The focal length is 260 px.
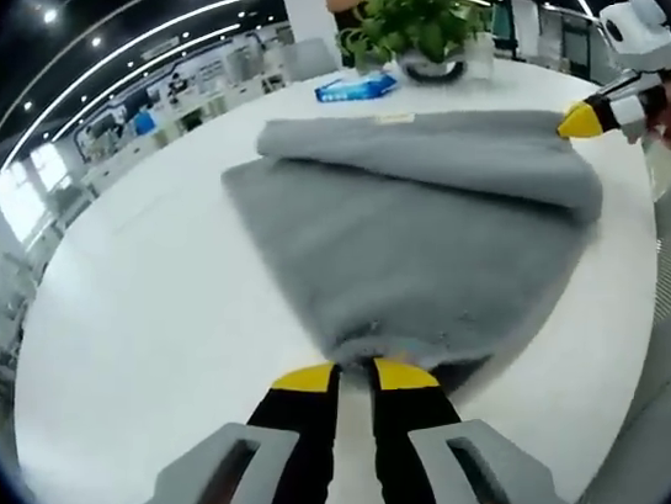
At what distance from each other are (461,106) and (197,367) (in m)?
0.501

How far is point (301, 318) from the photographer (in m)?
0.153

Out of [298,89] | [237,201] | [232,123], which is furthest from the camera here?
[298,89]

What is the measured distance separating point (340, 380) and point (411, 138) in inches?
7.71

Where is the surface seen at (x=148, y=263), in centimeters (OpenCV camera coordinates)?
(-21.5, 1.3, 24.3)

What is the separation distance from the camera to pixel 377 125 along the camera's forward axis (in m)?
0.240

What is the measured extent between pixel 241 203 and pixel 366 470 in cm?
25.3

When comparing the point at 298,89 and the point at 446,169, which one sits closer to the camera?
the point at 446,169

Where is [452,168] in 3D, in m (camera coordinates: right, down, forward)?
(0.090, -0.065, 0.180)

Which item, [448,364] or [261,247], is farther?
[261,247]

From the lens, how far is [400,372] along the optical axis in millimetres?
90

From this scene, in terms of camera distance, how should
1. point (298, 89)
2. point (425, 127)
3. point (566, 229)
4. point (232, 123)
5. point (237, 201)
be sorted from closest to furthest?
point (566, 229) < point (425, 127) < point (237, 201) < point (232, 123) < point (298, 89)

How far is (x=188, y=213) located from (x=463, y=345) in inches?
12.70

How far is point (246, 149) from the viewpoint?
0.408 m

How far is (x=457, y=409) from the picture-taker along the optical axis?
0.094m

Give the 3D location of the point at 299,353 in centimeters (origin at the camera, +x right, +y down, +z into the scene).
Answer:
(-2.0, 5.6, 13.7)

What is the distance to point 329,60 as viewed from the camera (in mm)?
1976

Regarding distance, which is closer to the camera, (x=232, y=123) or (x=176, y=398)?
(x=176, y=398)

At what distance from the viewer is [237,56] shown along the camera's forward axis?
244.2 centimetres

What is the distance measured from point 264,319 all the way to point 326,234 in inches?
2.90

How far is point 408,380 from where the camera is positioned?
8.5cm

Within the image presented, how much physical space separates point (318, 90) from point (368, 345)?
59.1 centimetres

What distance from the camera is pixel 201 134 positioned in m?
0.675
